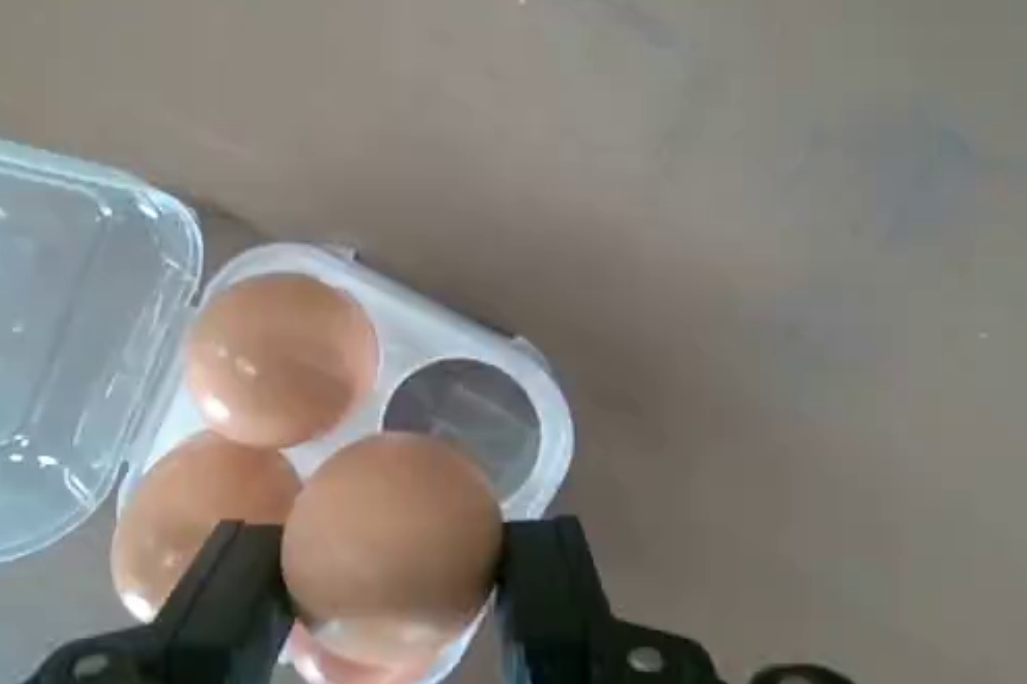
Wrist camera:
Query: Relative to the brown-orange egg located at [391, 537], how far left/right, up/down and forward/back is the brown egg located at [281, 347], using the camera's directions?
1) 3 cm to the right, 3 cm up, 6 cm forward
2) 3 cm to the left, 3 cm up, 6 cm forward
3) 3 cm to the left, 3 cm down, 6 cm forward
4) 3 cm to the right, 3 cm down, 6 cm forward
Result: 2) 3 cm to the left, 3 cm up, 6 cm forward
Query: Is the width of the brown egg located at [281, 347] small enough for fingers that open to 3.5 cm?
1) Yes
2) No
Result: 2) No
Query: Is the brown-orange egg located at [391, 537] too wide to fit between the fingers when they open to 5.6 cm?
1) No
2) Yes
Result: 1) No
